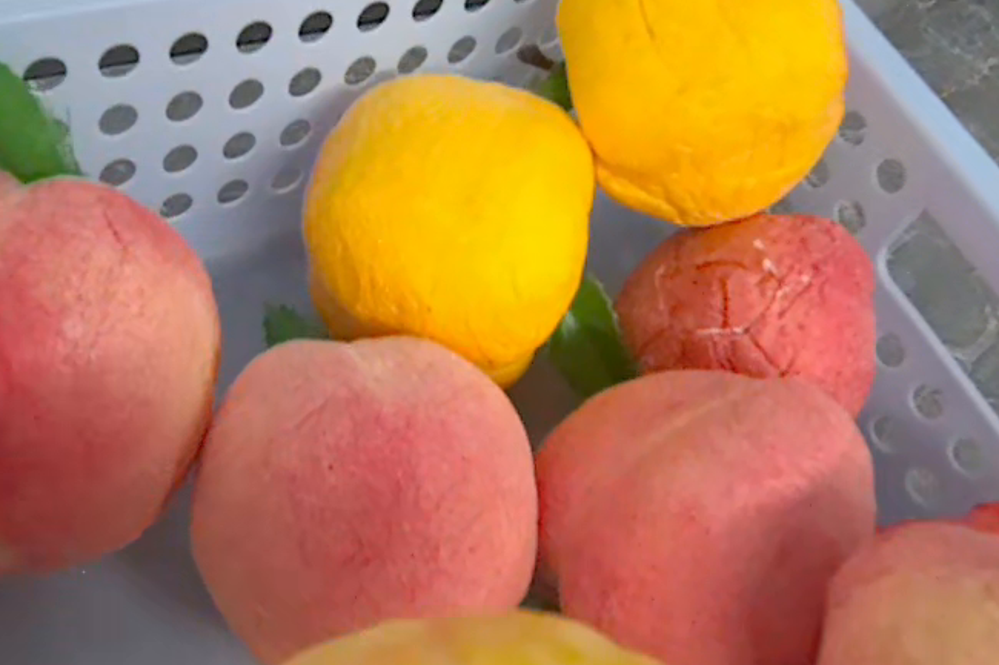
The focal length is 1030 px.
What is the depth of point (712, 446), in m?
0.190
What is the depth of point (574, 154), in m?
0.227
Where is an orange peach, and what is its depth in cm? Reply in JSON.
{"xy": [365, 473], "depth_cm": 17.3}
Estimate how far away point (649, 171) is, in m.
0.234
